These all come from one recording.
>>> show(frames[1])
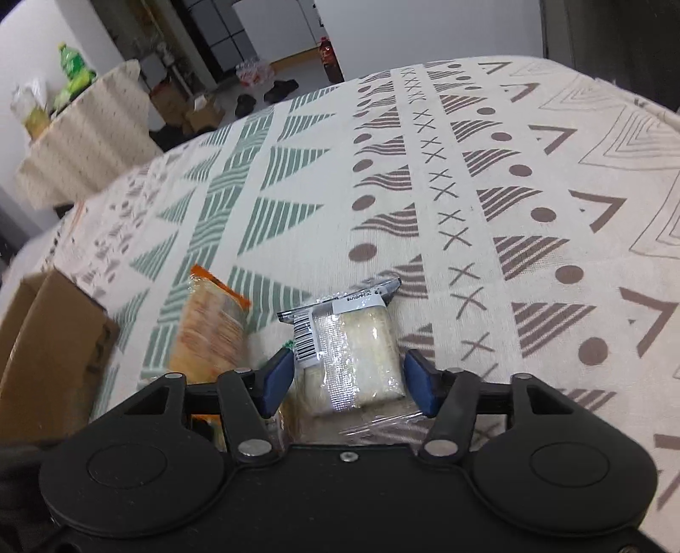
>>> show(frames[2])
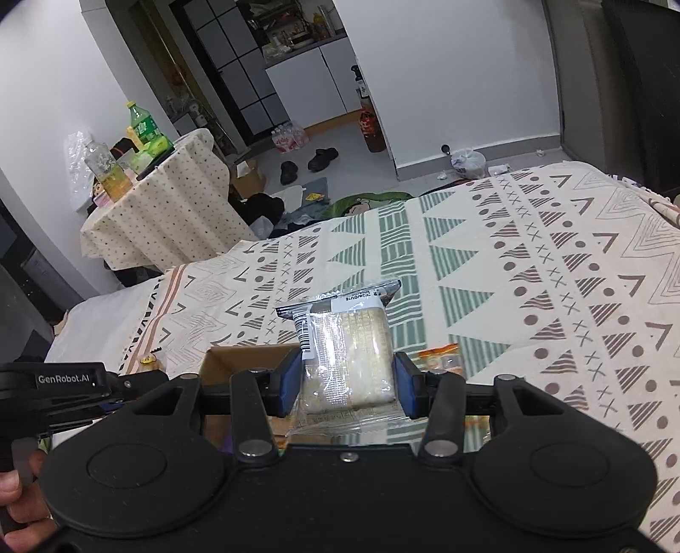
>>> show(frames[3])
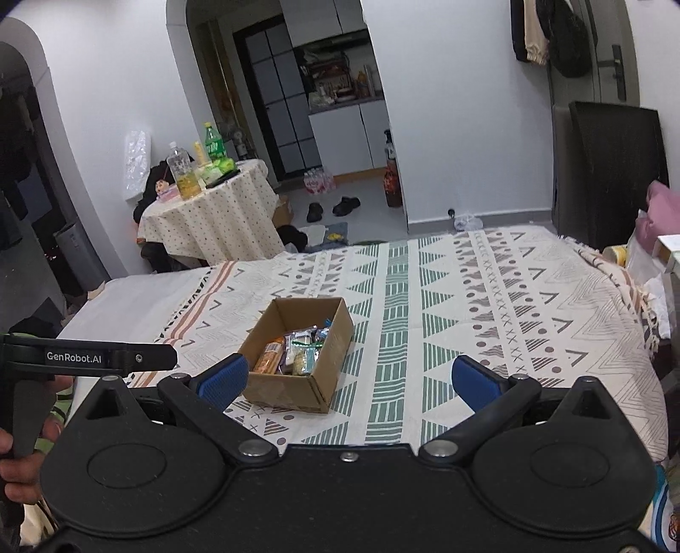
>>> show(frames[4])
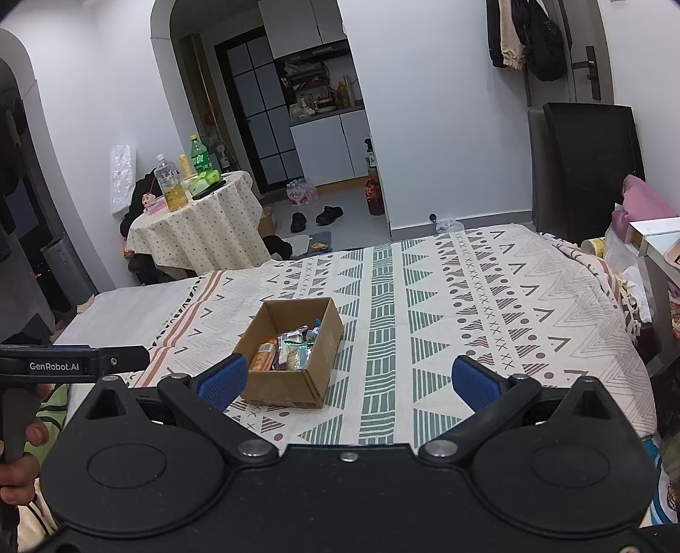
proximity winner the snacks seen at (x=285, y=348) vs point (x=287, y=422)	point (x=287, y=422)
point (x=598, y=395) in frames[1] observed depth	108 mm
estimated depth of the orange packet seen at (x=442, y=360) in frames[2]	341 mm
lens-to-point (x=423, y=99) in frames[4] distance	1457 mm
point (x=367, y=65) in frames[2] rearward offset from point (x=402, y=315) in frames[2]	712 mm
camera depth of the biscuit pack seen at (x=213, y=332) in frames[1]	146 mm
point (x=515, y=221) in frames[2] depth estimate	450 mm
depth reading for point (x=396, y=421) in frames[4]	447 mm
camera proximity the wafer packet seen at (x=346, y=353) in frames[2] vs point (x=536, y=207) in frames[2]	the wafer packet seen at (x=346, y=353) in frames[2]
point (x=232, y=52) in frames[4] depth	2672 mm
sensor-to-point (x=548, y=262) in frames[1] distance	156 mm
